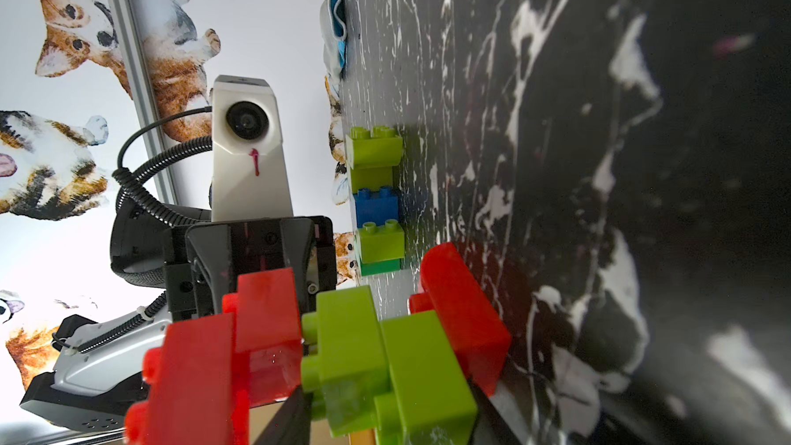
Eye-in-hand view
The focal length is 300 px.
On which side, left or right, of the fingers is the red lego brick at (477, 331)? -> Right.
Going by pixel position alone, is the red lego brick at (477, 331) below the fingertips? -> No.
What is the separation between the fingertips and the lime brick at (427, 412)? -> 2.6 cm.
